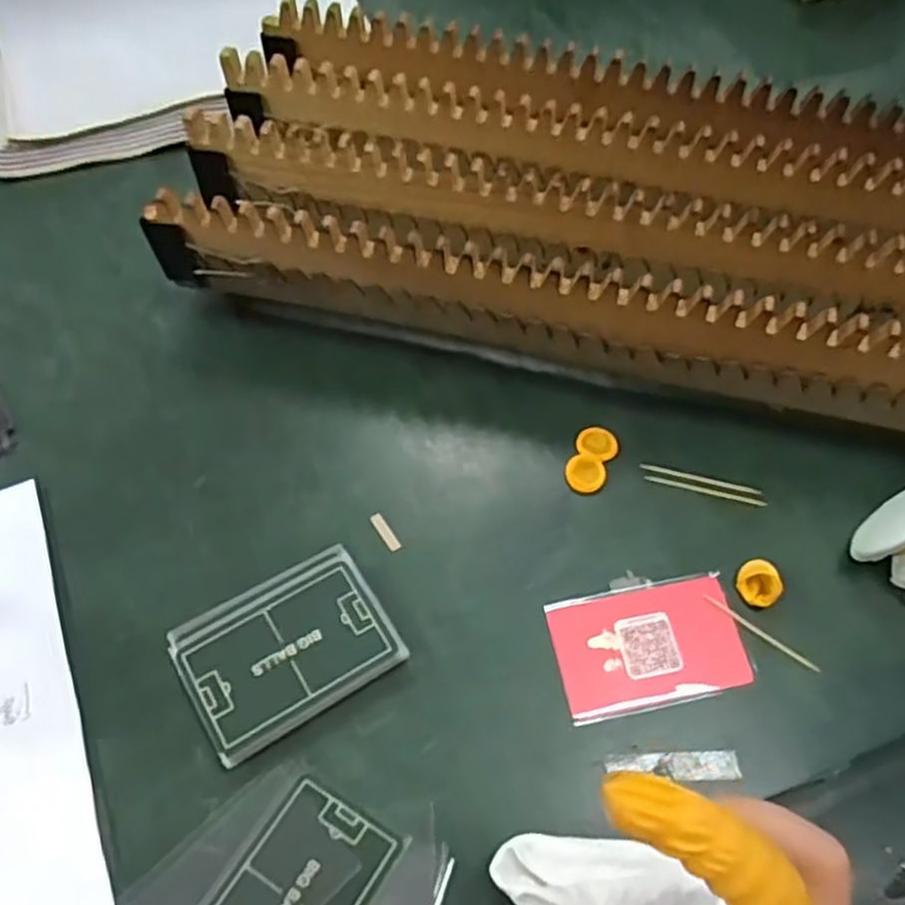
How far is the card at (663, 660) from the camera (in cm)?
34.9
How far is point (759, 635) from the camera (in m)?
0.348
